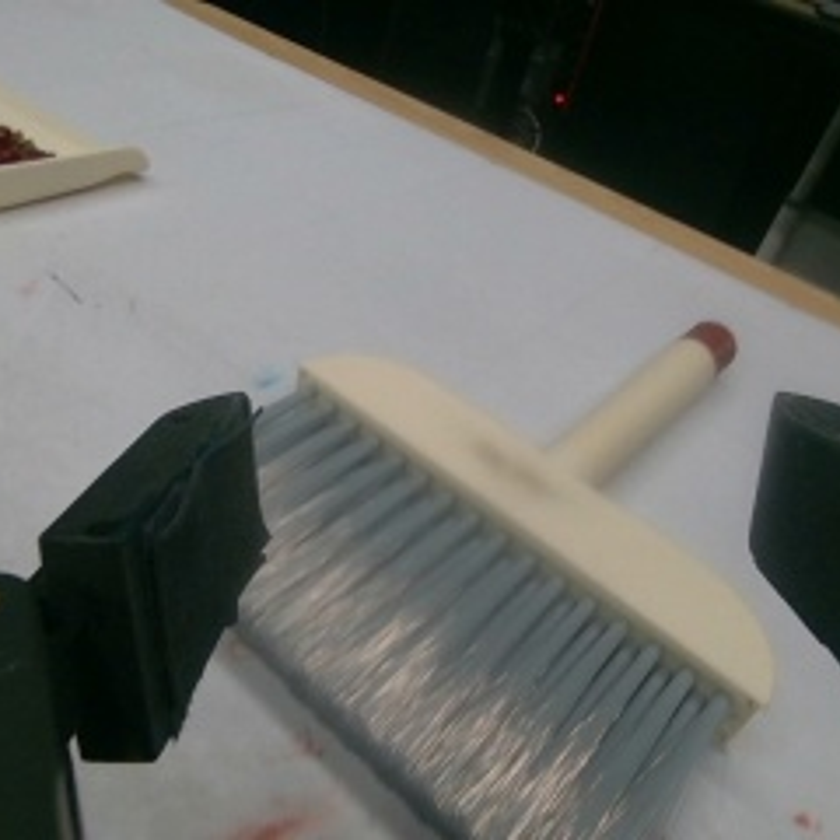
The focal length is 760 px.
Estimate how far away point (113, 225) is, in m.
0.318
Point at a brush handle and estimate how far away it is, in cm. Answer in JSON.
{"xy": [600, 446], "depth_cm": 25.0}
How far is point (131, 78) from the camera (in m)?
0.449
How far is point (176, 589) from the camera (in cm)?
7.2
